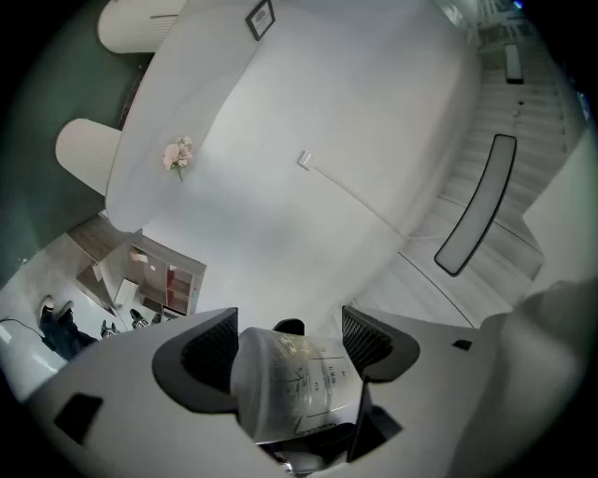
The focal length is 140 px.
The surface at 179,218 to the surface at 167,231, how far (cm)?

It's about 14.1 centimetres.

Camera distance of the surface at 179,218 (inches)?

33.2 inches.

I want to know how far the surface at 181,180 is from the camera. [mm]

666 millimetres or so.

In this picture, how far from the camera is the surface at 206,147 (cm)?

The surface at 206,147 sits about 63.7 centimetres away.

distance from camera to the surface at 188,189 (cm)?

74.1 centimetres from the camera.

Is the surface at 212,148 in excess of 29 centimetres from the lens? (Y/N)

Y

